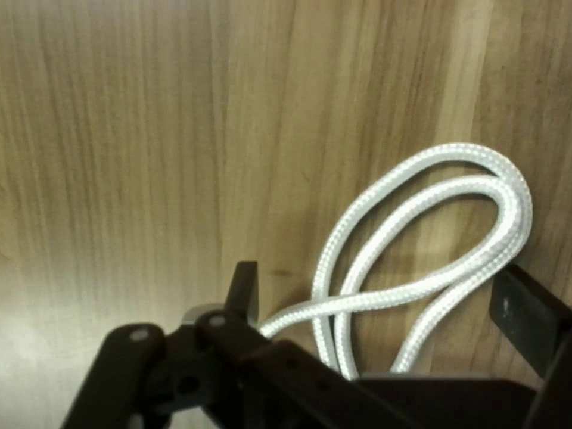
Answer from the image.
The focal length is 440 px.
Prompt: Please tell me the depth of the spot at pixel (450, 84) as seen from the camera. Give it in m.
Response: About 0.143 meters.

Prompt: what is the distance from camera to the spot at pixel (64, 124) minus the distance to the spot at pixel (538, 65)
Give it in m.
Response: About 0.029 meters.

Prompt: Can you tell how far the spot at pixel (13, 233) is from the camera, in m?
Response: About 0.182 meters.

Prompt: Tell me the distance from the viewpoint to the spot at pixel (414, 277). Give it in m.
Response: About 0.161 meters.

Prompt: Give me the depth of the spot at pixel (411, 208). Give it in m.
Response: About 0.152 meters.

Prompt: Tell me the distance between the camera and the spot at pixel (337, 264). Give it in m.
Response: About 0.164 meters.

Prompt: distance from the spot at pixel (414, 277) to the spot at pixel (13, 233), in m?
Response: About 0.162 meters.

